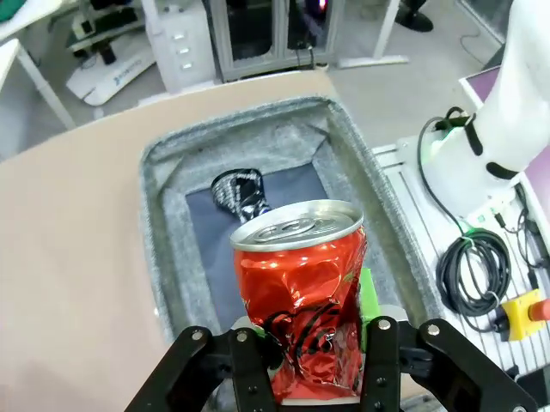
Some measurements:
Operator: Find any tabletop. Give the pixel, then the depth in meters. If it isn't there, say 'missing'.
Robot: x=70, y=258, 0.319 meters
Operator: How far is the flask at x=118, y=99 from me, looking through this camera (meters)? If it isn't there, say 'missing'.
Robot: missing
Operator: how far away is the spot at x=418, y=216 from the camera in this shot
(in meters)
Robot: 0.490 meters.
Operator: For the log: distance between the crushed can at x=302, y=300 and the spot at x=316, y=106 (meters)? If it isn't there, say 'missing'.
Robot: They're about 0.269 meters apart.
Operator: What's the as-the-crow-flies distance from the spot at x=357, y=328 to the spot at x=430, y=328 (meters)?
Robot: My estimate is 0.028 meters.
